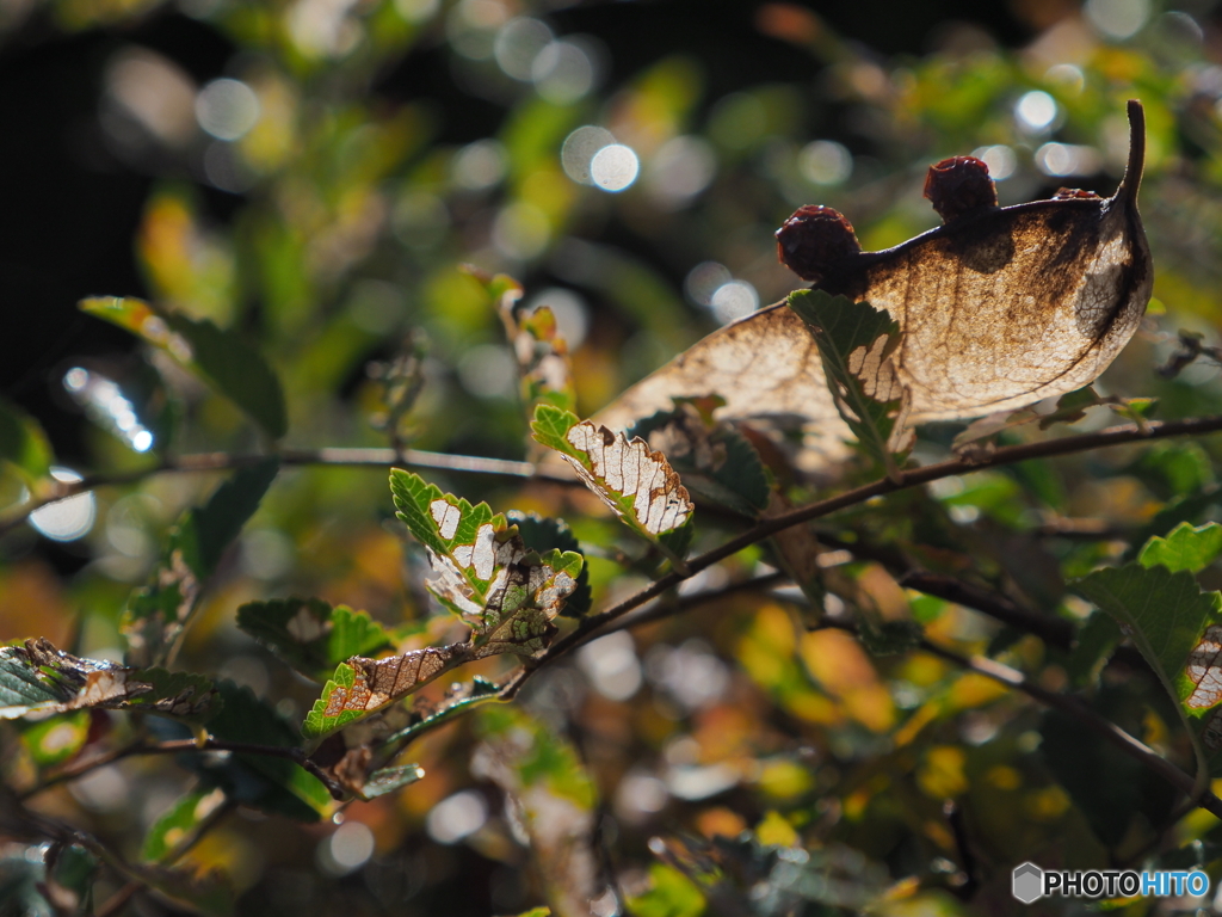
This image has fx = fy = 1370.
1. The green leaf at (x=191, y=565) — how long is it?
Approximately 2.8 centimetres
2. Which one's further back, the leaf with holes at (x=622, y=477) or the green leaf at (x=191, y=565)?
The green leaf
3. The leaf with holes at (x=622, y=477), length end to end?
Approximately 1.8 centimetres
